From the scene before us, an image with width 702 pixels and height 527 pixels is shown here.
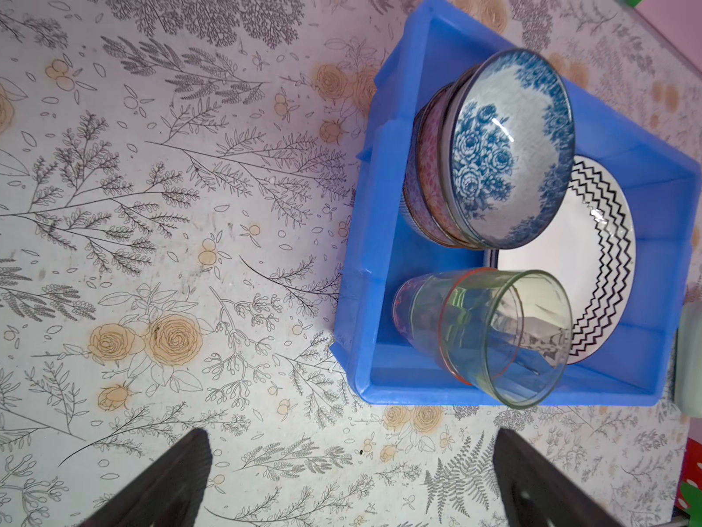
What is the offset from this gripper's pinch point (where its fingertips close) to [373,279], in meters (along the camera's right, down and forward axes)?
(0.014, -0.045, 0.092)

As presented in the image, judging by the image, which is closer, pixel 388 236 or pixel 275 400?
pixel 388 236

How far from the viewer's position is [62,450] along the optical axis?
0.692ft

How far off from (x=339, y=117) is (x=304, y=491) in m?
0.332

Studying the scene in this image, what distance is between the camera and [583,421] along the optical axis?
0.420 meters

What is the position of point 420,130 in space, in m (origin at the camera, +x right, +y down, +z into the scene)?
(0.047, -0.084, 0.204)

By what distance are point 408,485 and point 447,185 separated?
1.004 feet

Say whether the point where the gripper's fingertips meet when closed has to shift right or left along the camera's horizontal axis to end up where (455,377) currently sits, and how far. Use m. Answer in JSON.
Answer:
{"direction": "right", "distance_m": 0.076}

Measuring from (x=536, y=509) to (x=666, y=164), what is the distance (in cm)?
39.2

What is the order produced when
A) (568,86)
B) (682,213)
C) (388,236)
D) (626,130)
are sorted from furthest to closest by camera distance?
(682,213) → (626,130) → (568,86) → (388,236)

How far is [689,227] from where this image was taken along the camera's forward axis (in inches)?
12.23

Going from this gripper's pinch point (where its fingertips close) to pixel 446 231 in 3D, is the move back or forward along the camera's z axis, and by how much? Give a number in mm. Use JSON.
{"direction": "forward", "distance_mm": 124}

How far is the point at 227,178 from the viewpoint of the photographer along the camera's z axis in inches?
9.58

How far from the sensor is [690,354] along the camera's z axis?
47.1cm

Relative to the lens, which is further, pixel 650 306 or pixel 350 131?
pixel 650 306

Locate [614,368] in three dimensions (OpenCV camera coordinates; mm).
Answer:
(311, 116, 339)

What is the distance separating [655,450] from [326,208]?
0.693 meters

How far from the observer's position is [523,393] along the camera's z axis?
0.190 m

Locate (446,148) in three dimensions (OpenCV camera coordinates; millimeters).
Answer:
(57, -64, 179)

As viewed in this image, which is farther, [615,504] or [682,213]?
[615,504]

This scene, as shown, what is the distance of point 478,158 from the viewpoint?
0.245 m

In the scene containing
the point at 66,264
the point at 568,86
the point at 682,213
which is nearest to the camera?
the point at 66,264

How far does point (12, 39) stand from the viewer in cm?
19.7

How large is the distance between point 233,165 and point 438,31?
17.4cm

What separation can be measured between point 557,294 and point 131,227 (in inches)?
12.14

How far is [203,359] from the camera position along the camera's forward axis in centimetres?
24.2

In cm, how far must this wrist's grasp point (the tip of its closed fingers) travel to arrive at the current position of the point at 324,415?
20.7
